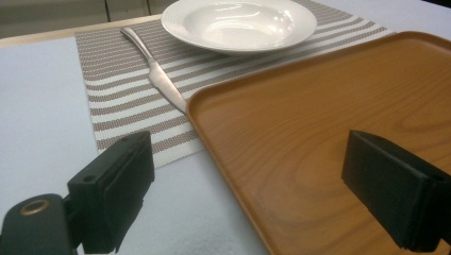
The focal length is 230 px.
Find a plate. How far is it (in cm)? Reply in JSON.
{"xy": [248, 27], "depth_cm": 35.4}
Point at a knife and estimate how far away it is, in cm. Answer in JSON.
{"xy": [162, 82], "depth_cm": 25.7}
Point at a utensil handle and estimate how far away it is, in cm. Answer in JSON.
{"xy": [127, 31], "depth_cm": 33.8}
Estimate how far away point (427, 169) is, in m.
0.065
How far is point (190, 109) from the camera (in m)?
0.211
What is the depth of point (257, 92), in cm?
24.2
